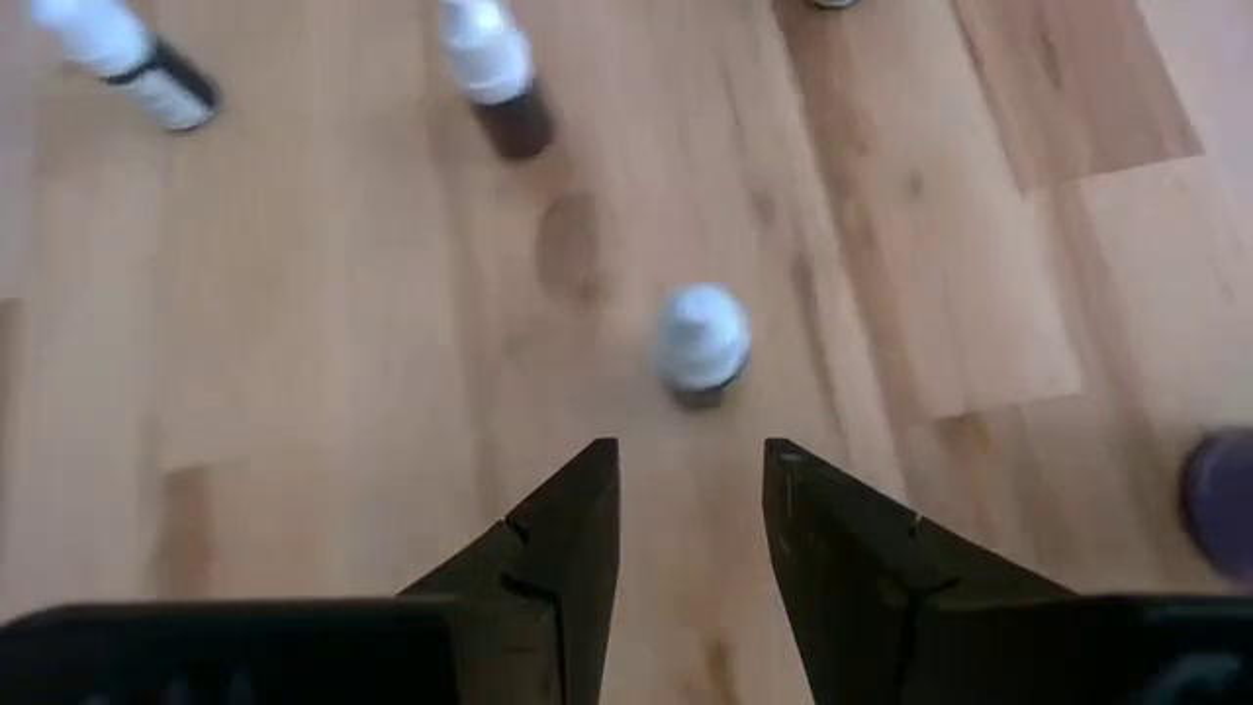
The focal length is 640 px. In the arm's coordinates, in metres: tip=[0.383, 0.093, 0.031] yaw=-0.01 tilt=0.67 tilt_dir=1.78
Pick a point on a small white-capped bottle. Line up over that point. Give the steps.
Small white-capped bottle: pixel (701, 339)
Going straight down, the gripper lands at: (711, 481)
Error right in the image ≈ 0.002 m
Error up in the image ≈ 0.020 m
Image right, in the arm's axes = (cos(yaw), sin(yaw)) = (cos(-0.01), sin(-0.01)) = (1.000, -0.010)
Image up, in the arm's axes = (-sin(yaw), cos(yaw)) = (0.010, 1.000)
Move = error right * image right + error up * image up = 0.002 * (1.000, -0.010) + 0.020 * (0.010, 1.000) = (0.002, 0.020) m
Target = tip + move = (0.383, 0.093) + (0.002, 0.020) = (0.385, 0.113) m
Length of the move = sqrt(0.002^2 + 0.020^2) = 0.02010 m
Already lined up (within 0.02 m)? 0.02010 >= 0.02, so no
